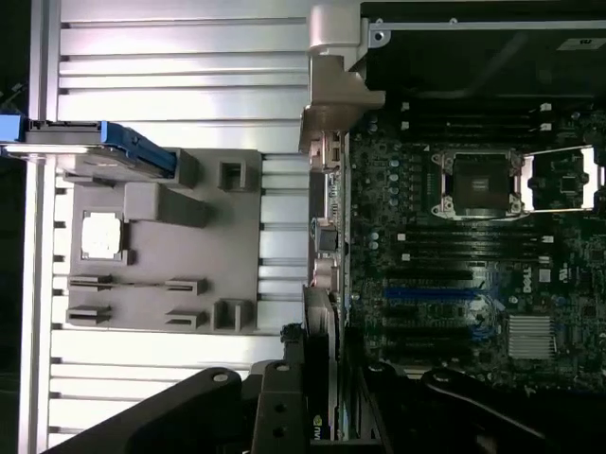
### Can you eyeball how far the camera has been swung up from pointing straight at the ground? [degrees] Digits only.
5

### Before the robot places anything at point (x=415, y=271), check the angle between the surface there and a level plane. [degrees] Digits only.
3

